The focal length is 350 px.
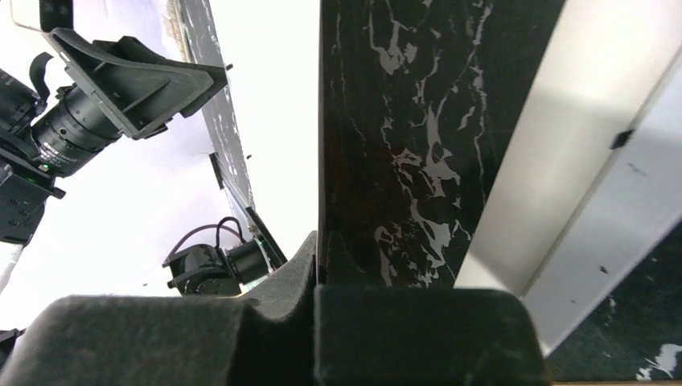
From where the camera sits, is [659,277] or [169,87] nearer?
[659,277]

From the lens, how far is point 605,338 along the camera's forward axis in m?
0.109

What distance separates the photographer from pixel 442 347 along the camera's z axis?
0.030 metres

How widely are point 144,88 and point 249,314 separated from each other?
32.9 cm

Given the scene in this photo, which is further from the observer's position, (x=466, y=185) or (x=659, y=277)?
(x=466, y=185)

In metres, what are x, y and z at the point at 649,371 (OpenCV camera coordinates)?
(0.090, 0.051, 0.101)

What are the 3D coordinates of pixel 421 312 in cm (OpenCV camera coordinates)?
(0.7, 1.1, 3.2)

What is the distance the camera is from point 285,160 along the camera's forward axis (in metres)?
0.323

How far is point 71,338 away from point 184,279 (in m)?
0.502

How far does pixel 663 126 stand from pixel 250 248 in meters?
0.521

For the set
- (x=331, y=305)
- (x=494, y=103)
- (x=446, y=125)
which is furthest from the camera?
(x=446, y=125)

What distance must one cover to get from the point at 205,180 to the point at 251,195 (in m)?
0.289

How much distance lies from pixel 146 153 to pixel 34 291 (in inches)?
14.28

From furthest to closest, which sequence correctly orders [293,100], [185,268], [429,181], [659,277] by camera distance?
[185,268]
[293,100]
[429,181]
[659,277]

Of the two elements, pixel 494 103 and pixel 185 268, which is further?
pixel 185 268

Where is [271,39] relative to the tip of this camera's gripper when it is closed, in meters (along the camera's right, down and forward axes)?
(-0.042, -0.129, 0.098)

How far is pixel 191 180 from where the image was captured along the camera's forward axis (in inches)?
30.15

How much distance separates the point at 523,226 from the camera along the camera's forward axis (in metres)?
0.114

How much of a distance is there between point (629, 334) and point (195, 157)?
0.766 metres

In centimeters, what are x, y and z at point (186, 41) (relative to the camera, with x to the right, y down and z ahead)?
(-23.8, -23.9, 53.2)

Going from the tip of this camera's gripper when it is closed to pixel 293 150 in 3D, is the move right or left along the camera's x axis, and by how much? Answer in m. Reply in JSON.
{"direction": "left", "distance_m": 0.032}

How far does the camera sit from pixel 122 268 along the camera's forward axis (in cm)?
77.9

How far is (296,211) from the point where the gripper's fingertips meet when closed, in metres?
0.209

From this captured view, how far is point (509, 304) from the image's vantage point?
0.109 ft

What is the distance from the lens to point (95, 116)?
12.93 inches

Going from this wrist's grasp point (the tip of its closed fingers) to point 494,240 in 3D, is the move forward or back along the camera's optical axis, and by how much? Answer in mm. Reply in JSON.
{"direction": "back", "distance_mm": 22}

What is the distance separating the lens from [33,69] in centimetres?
32.7
